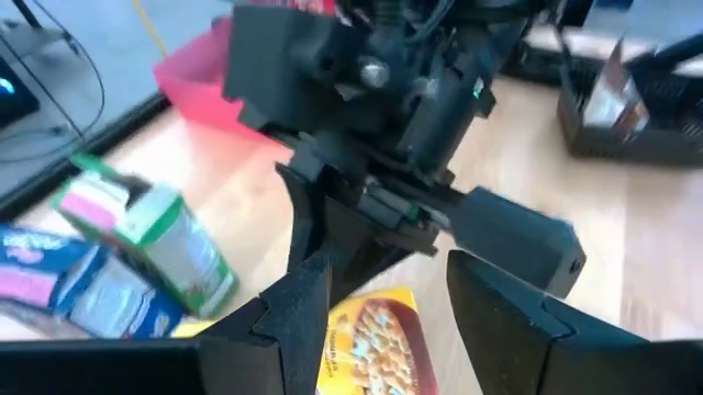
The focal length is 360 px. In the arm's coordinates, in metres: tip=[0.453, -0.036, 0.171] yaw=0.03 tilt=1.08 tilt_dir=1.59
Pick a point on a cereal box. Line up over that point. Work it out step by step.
Cereal box: at (375, 363)
Going straight down, the gripper lands at: (375, 344)
Offset right in the image: about 0.000 m
Offset up in the image: about -0.007 m
Image right, in the arm's axes = (cos(yaw), sin(yaw)) = (cos(0.03), sin(0.03)) = (1.000, 0.030)
Image up, in the arm's axes = (-sin(yaw), cos(yaw)) = (-0.030, 1.000)
Move = offset right * image right + offset up * image up = 0.000 * (1.000, 0.030) + (-0.007) * (-0.030, 1.000) = (0.000, -0.007) m
Goal = tip + move = (0.453, -0.036) + (0.000, -0.007) = (0.453, -0.043) m
Distance to move = sqrt(0.000^2 + (-0.007)^2) = 0.007 m
Lined up before moving (within 0.02 m)? 0.007 < 0.02, so yes
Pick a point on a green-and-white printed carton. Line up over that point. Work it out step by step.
Green-and-white printed carton: at (127, 212)
Going straight down, the gripper lands at: (375, 344)
Offset right in the image: about -0.136 m
Offset up in the image: about 0.067 m
Image right, in the arm's axes = (cos(yaw), sin(yaw)) = (cos(0.03), sin(0.03)) = (1.000, 0.030)
Image up, in the arm's axes = (-sin(yaw), cos(yaw)) = (-0.030, 1.000)
Move = offset right * image right + offset up * image up = -0.136 * (1.000, 0.030) + 0.067 * (-0.030, 1.000) = (-0.138, 0.063) m
Goal = tip + move = (0.453, -0.036) + (-0.138, 0.063) = (0.315, 0.027) m
Distance to move = sqrt((-0.138)^2 + 0.063^2) = 0.152 m
Lined up before moving (within 0.02 m)? 0.152 >= 0.02, so no
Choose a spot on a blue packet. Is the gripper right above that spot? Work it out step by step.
Blue packet: at (64, 275)
Going straight down, the gripper lands at: (375, 344)
Offset right in the image: about -0.153 m
Offset up in the image: about 0.030 m
Image right, in the arm's axes = (cos(yaw), sin(yaw)) = (cos(0.03), sin(0.03)) = (1.000, 0.030)
Image up, in the arm's axes = (-sin(yaw), cos(yaw)) = (-0.030, 1.000)
Move = offset right * image right + offset up * image up = -0.153 * (1.000, 0.030) + 0.030 * (-0.030, 1.000) = (-0.154, 0.025) m
Goal = tip + move = (0.453, -0.036) + (-0.154, 0.025) = (0.299, -0.011) m
Distance to move = sqrt((-0.154)^2 + 0.025^2) = 0.156 m
Lined up (within 0.02 m)? 0.156 >= 0.02, so no
